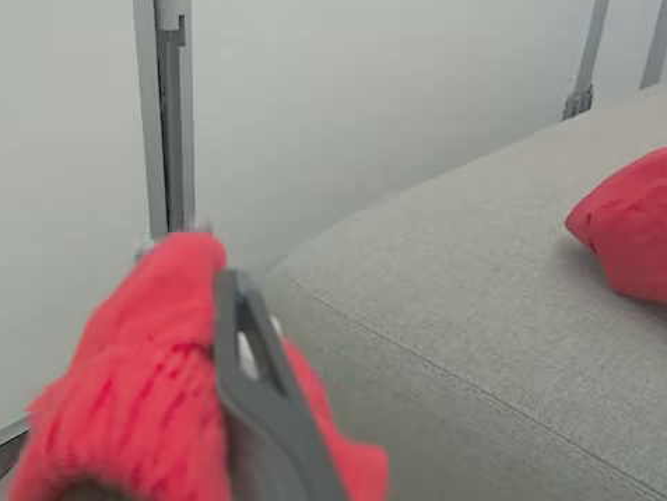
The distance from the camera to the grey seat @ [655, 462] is 42.0 cm.
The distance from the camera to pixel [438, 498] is 48.9 cm.
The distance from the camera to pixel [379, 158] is 113.5 cm.
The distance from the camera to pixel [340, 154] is 105.3 cm.
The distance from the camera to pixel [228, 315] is 8.5 cm.
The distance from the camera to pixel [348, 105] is 102.3 cm.
